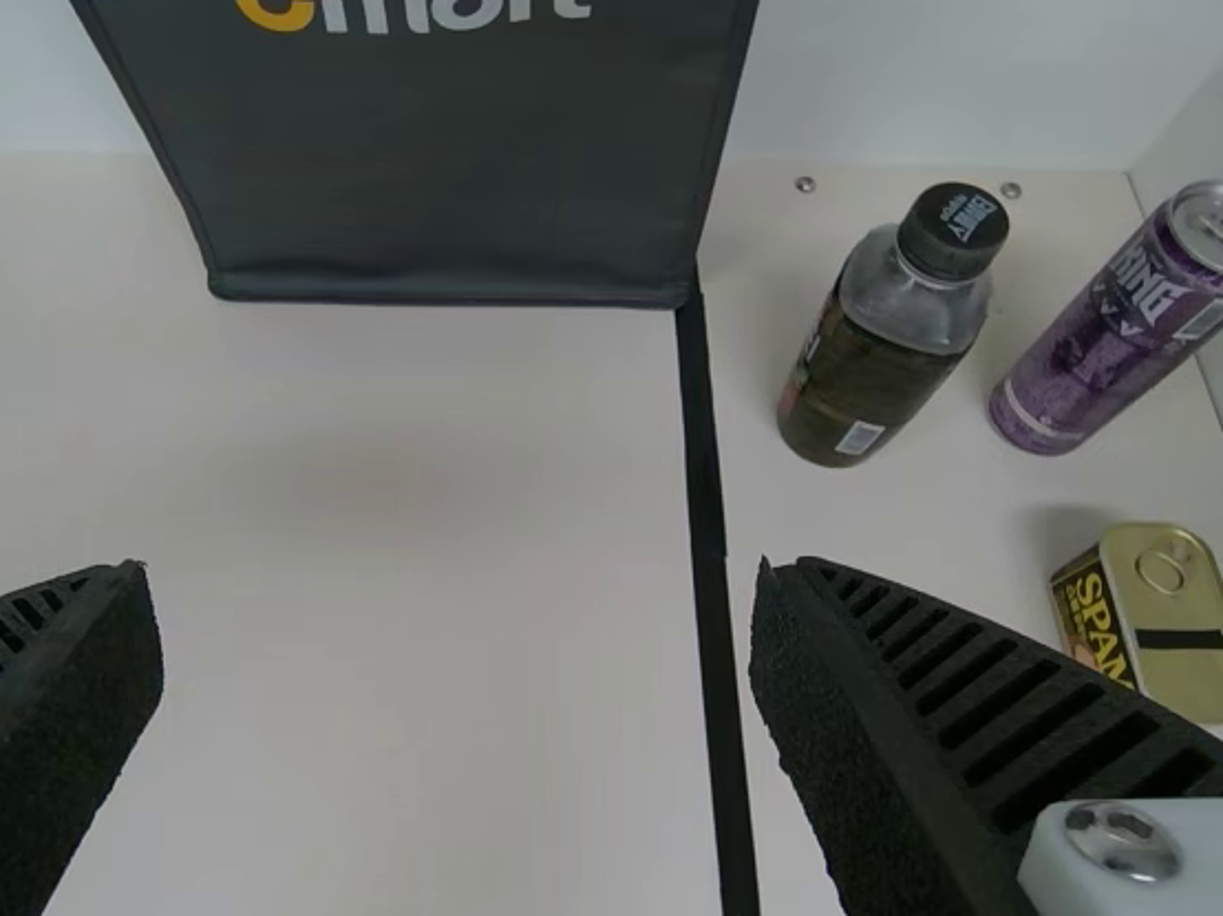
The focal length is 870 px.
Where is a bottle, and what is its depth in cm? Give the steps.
Position in the image: (906, 307)
Endpoints: (830, 292), (961, 358)
Size in pixels = sqrt((961 - 830)^2 + (358 - 292)^2) = 147 px
Real size ≈ 6.5 cm
Distance from the camera = focal length * real size / size in pixels = 870 * 6.5 / 147 = 38.5 cm
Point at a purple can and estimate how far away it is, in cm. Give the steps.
Position in the image: (1151, 307)
Endpoints: (1089, 285), (1174, 369)
Size in pixels = sqrt((1174 - 1089)^2 + (369 - 285)^2) = 120 px
Real size ≈ 5.7 cm
Distance from the camera = focal length * real size / size in pixels = 870 * 5.7 / 120 = 41.3 cm
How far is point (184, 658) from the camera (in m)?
0.444
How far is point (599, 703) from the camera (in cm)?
43.8
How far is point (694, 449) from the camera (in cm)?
50.0
